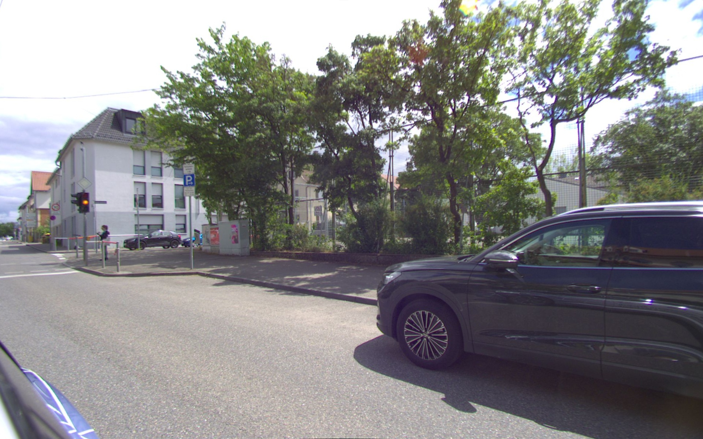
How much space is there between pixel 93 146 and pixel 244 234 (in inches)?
867

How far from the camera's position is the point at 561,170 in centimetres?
959

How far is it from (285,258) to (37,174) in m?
67.0

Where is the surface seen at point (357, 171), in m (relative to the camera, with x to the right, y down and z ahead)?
(0.39, -1.57, 12.52)

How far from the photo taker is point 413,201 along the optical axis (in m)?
11.5

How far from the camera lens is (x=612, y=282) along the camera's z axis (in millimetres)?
2804

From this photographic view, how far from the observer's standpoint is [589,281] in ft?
9.54

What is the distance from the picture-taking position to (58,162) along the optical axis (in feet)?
119

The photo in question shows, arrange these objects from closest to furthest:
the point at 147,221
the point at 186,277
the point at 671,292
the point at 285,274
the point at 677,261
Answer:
the point at 671,292
the point at 677,261
the point at 285,274
the point at 186,277
the point at 147,221

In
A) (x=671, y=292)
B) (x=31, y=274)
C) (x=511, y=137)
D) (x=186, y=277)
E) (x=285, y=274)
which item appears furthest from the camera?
(x=31, y=274)

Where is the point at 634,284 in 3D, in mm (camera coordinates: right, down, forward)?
(2150, 479, 2726)

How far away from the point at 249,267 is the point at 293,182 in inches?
185

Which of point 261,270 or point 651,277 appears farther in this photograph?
point 261,270

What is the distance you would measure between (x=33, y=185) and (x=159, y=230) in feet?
137

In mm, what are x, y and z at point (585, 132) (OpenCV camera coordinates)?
(6002, -2087, 9158)

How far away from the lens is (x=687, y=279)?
252cm

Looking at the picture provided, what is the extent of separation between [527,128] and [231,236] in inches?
488

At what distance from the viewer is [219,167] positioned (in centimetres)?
1622

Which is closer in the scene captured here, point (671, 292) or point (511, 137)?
point (671, 292)

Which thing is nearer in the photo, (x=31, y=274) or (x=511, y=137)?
(x=511, y=137)

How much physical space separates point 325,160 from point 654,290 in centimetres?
1128

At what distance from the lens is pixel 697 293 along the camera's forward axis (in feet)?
8.14

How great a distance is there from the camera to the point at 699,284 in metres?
2.50
